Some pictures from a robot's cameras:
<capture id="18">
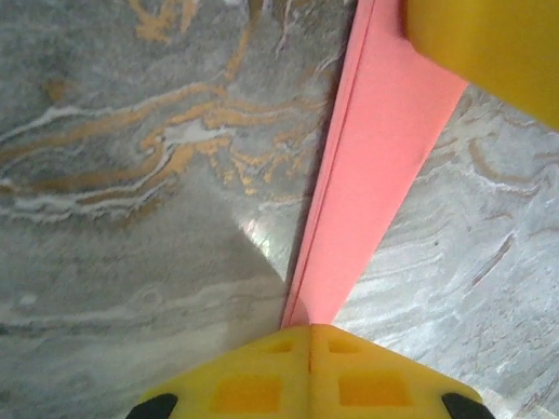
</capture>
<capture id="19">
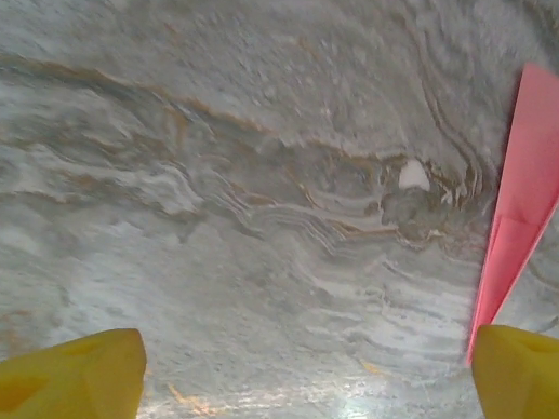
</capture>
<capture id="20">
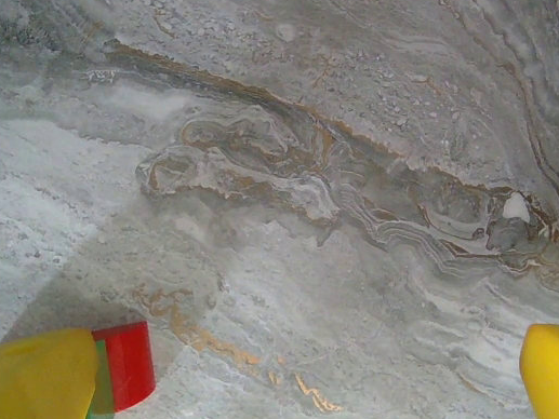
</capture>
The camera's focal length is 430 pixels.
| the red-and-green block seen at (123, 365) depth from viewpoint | 18.8 centimeters |
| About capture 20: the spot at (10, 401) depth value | 7.2 centimeters |
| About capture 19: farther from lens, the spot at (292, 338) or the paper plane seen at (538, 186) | the paper plane seen at (538, 186) |
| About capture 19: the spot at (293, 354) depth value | 22.7 centimeters |
